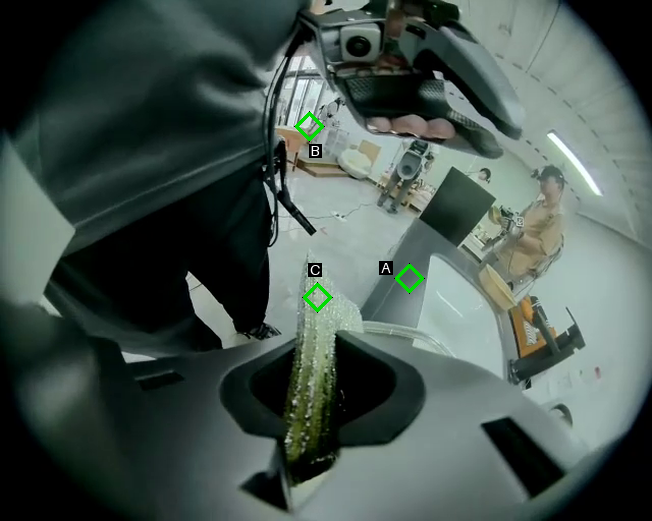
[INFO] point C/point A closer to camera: Point C.
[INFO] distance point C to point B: 5.50 m.
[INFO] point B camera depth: 3.84 m.
